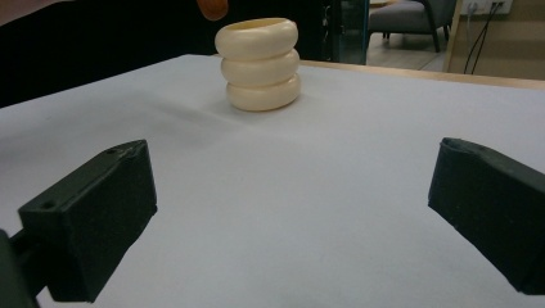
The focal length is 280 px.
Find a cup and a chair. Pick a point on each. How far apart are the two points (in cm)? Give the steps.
Cup: at (259, 62), depth ≈ 32.6 cm
Chair: at (411, 16), depth ≈ 298.4 cm
Gap across the image ≈ 205.2 cm
Depth gap = 298.4 − 32.6 = 265.8 cm
Total distance = √(gap across the image² + depth gap²) = √(205.2² + 265.8²) = 335.8 cm
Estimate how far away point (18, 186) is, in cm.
27.4
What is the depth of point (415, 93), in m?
0.358
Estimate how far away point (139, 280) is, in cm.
16.9
